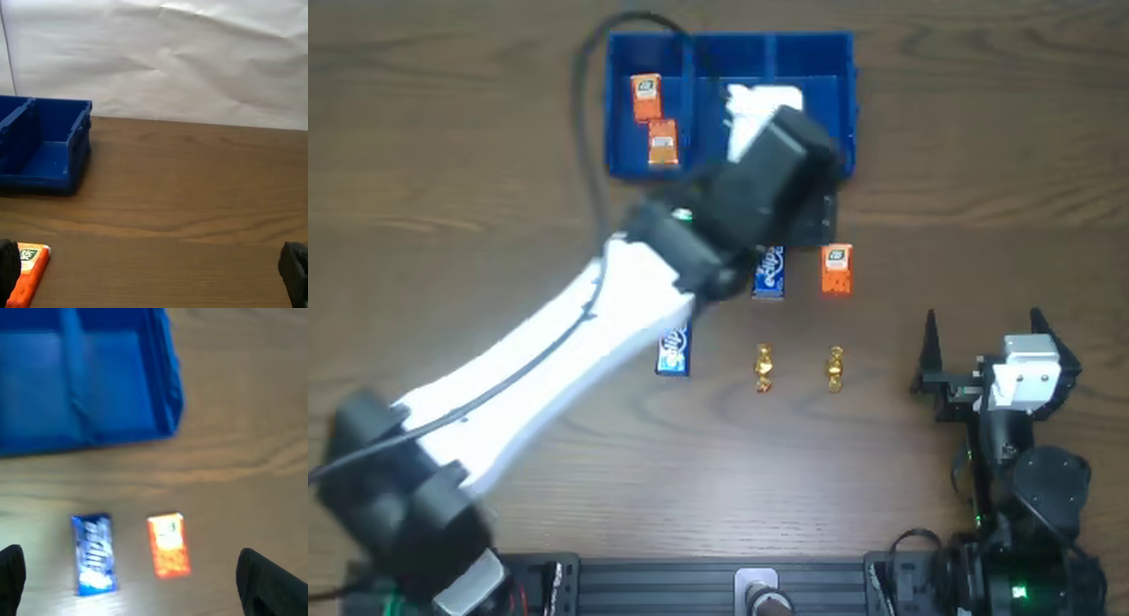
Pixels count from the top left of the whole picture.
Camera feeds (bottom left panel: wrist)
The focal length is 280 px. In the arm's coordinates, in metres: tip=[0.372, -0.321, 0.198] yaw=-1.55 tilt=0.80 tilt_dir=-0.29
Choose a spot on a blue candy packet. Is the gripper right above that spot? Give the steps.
Blue candy packet: pixel (94, 553)
Where the gripper would land: (80, 550)
Offset right in the image: about 0.013 m
Offset up in the image: about -0.001 m
Image right, in the arm's axes = (cos(yaw), sin(yaw)) = (cos(-1.55), sin(-1.55)) = (0.021, -1.000)
Image up, in the arm's axes = (-sin(yaw), cos(yaw)) = (1.000, 0.021)
Move = offset right * image right + offset up * image up = 0.013 * (0.021, -1.000) + (-0.001) * (1.000, 0.021) = (-0.001, -0.013) m
New position = tip + move = (0.372, -0.321) + (-0.001, -0.013) = (0.371, -0.334) m
Length of the move = sqrt((-0.001)^2 + (-0.013)^2) = 0.013 m
Lined up (within 0.02 m)? 0.013 < 0.02, so yes
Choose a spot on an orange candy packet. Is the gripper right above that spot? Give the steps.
Orange candy packet: pixel (167, 545)
Where the gripper would land: (80, 550)
Offset right in the image: about 0.088 m
Offset up in the image: about 0.007 m
Image right, in the arm's axes = (cos(yaw), sin(yaw)) = (cos(-1.55), sin(-1.55)) = (0.021, -1.000)
Image up, in the arm's axes = (-sin(yaw), cos(yaw)) = (1.000, 0.021)
Move = offset right * image right + offset up * image up = 0.088 * (0.021, -1.000) + 0.007 * (1.000, 0.021) = (0.009, -0.088) m
New position = tip + move = (0.372, -0.321) + (0.009, -0.088) = (0.381, -0.409) m
Length of the move = sqrt(0.009^2 + (-0.088)^2) = 0.088 m
Lined up (within 0.02 m)? 0.088 >= 0.02, so no
